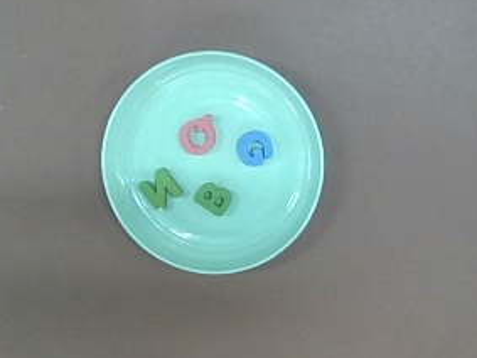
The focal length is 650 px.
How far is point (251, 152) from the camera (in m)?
0.596
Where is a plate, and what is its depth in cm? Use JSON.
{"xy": [213, 151], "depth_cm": 59.9}
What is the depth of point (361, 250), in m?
0.618
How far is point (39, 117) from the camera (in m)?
0.599
